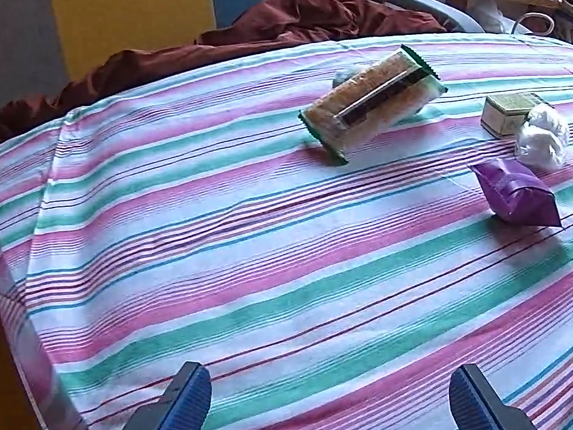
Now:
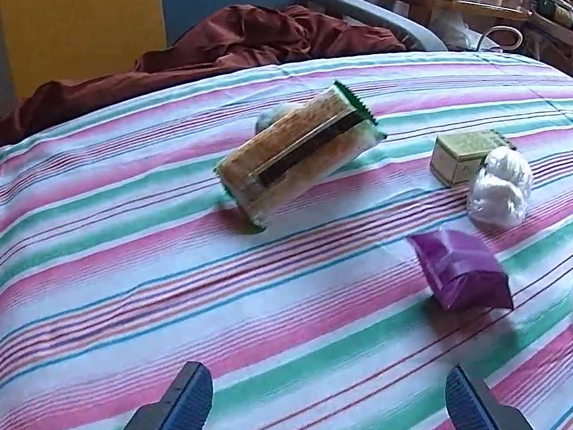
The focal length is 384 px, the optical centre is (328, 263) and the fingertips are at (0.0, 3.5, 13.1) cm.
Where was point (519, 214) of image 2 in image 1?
[559, 159]
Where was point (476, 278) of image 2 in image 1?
[530, 194]
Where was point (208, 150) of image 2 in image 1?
[288, 104]
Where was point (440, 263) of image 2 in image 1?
[499, 183]
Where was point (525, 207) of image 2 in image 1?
[564, 156]
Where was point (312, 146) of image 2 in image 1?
[387, 95]
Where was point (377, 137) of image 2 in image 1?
[439, 90]
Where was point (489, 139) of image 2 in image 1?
[530, 100]
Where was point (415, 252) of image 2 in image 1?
[477, 178]
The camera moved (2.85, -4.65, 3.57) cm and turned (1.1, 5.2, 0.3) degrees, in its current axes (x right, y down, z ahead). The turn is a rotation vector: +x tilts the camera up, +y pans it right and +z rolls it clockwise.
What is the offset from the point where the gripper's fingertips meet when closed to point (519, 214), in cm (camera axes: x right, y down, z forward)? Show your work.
Same point in image 1: (559, 159)
Lens distortion: too large to triangulate
Estimated depth ≈ 24.9 cm
Right of the camera ≈ 13.7 cm
Down from the camera ≈ -3.6 cm
From the fingertips = (right, down, depth) − fingertips = (13.7, -3.6, 24.9) − (0.0, 3.5, 13.1) = (13.7, -7.1, 11.8) cm
Would the fingertips close on that exact spot? no
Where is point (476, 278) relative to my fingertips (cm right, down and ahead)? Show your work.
Same point in image 1: (530, 194)
Lens distortion: too large to triangulate
Estimated depth ≈ 18.5 cm
Right of the camera ≈ 7.5 cm
Down from the camera ≈ 0.8 cm
From the fingertips = (right, down, depth) − fingertips = (7.5, 0.8, 18.5) − (0.0, 3.5, 13.1) = (7.5, -2.7, 5.4) cm
Would the fingertips close on that exact spot? no
